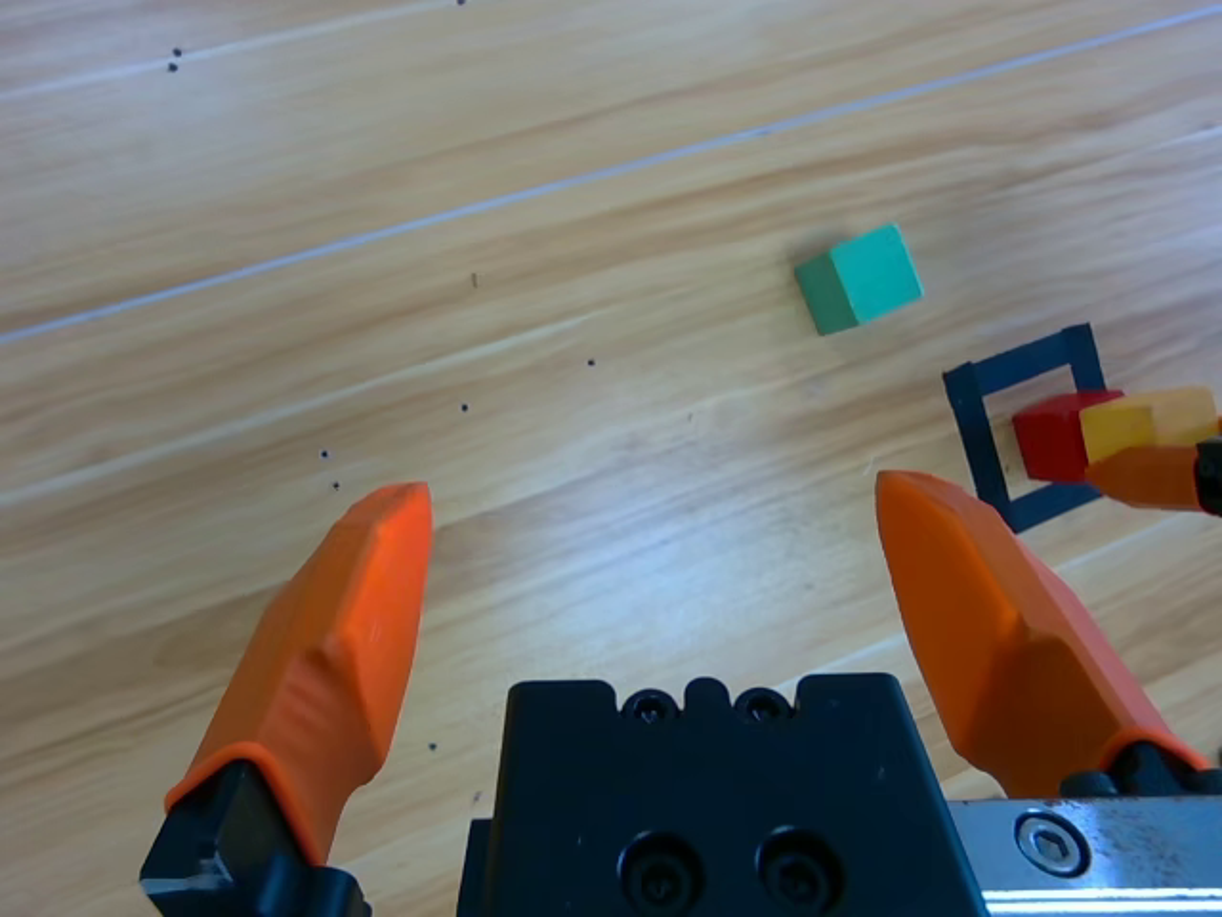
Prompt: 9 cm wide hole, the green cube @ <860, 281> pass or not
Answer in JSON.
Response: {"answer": true}

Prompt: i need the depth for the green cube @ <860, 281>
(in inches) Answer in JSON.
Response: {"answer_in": 14.3}

